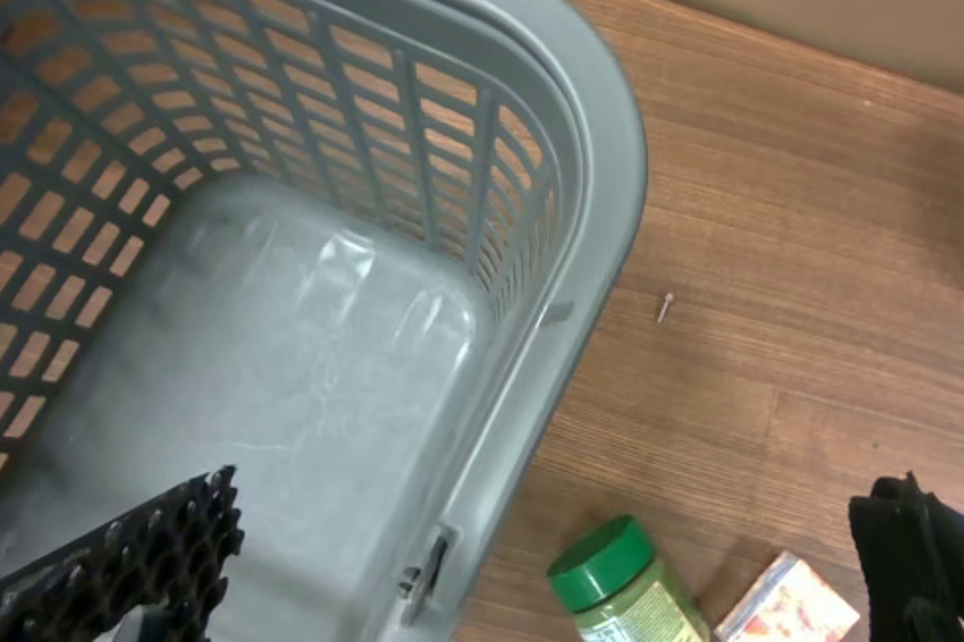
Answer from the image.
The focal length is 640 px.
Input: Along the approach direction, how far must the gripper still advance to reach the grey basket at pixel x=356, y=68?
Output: About 20.4 centimetres
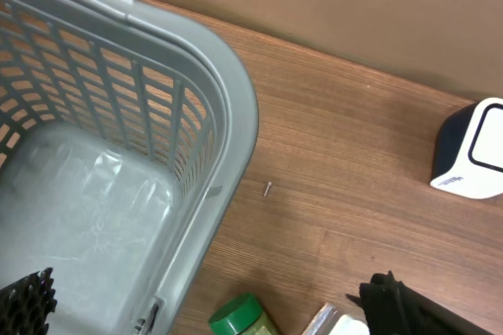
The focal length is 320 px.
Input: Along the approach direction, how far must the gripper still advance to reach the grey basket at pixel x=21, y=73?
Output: About 28.4 centimetres
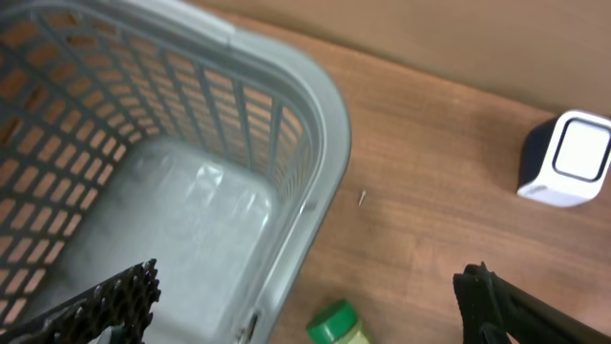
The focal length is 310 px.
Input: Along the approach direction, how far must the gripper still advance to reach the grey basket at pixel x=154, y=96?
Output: About 27.0 centimetres
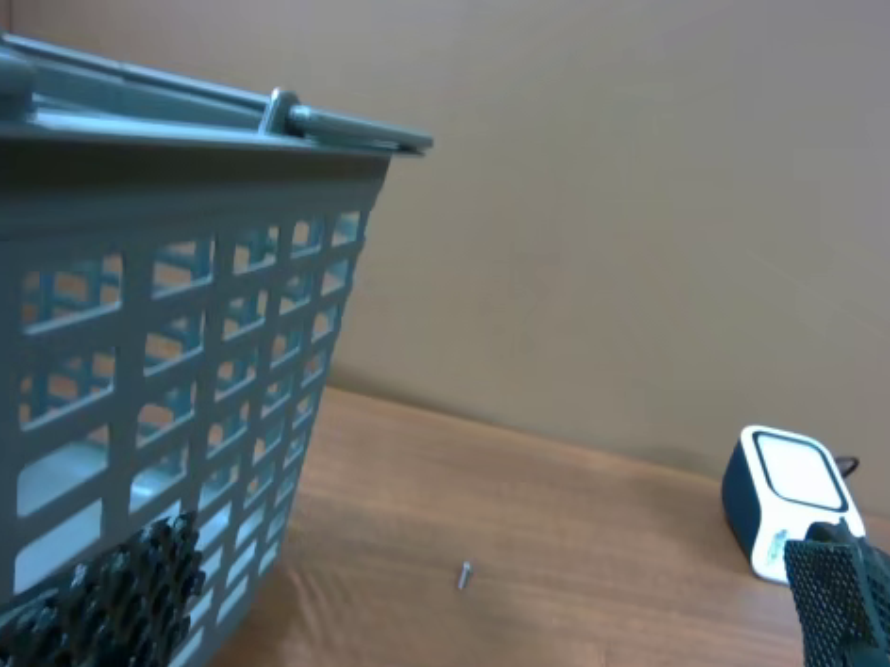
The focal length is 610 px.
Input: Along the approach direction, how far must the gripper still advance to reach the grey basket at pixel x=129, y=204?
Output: About 4.7 centimetres
